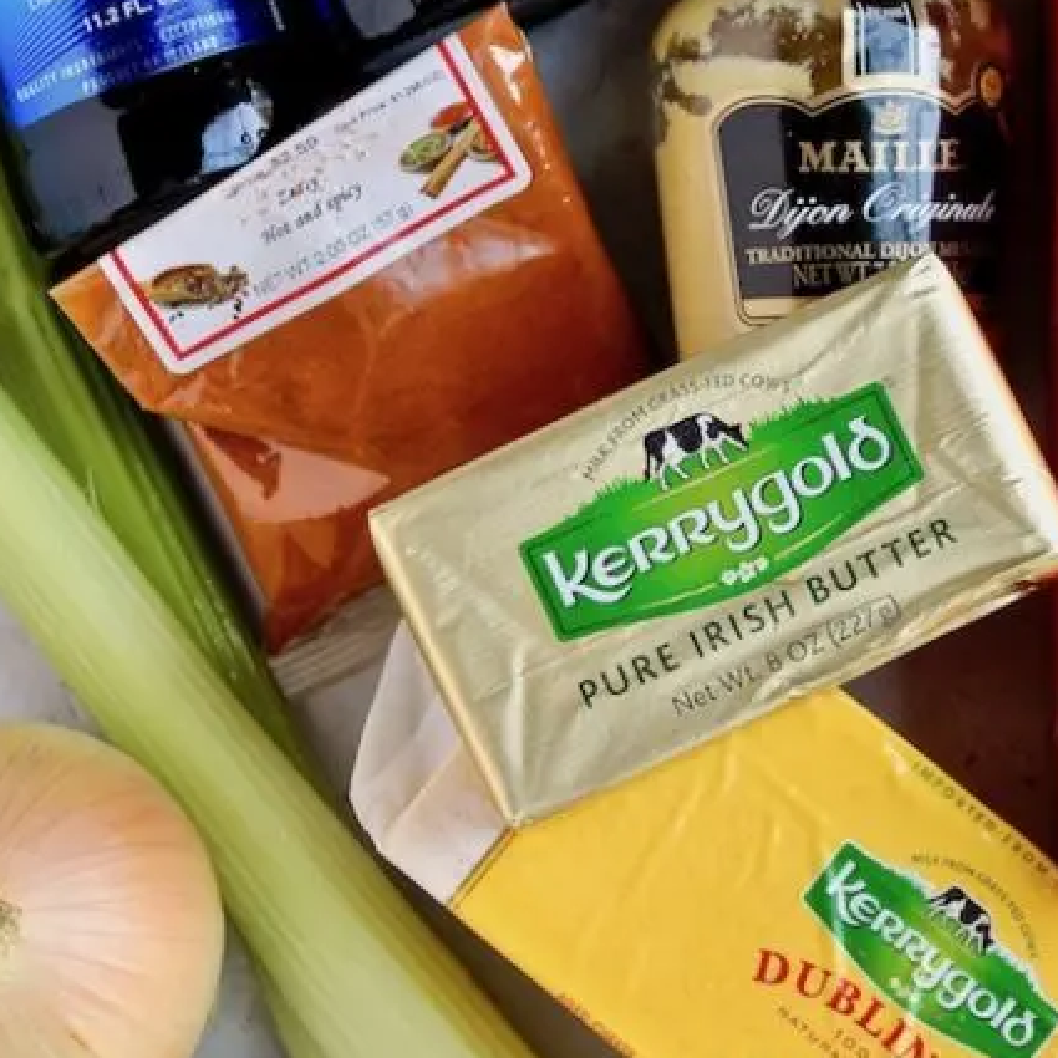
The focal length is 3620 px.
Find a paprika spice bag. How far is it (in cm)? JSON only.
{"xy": [367, 309], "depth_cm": 66.1}
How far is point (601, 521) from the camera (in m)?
0.61
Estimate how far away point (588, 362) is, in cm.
66.9
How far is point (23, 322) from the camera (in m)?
0.69
